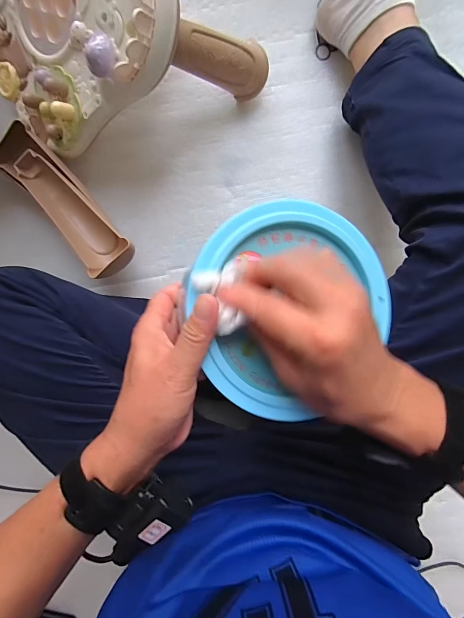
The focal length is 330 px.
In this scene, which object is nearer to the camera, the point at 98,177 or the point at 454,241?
the point at 454,241

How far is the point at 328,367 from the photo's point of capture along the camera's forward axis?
19.7cm

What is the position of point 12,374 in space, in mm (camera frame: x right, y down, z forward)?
(-246, 73, 371)

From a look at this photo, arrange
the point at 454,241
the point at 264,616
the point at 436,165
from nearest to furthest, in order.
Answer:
the point at 264,616
the point at 454,241
the point at 436,165

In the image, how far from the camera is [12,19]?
1.407 feet

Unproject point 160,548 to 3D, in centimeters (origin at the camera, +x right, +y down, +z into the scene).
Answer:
(-7.4, 24.6, 34.3)

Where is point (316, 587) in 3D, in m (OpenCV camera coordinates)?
(0.062, 0.205, 0.246)

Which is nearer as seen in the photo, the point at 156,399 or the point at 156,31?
the point at 156,399

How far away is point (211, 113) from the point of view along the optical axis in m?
0.510

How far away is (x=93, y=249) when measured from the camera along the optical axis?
18.47 inches

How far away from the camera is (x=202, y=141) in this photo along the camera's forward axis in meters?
0.518

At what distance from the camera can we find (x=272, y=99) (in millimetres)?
521

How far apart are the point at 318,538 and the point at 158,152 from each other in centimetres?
54.2

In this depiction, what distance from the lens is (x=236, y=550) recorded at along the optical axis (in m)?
0.309

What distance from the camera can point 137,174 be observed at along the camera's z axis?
520mm

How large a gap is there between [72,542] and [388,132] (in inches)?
19.94

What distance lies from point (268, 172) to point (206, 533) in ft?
1.622

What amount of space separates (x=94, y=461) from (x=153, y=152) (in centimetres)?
45.5

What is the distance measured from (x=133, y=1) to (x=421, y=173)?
1.130 ft

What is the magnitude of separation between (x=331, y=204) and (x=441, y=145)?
0.200 m

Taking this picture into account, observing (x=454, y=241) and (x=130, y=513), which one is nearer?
(x=130, y=513)

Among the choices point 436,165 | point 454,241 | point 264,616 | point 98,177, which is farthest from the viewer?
point 98,177

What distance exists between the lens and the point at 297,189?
53.8 cm
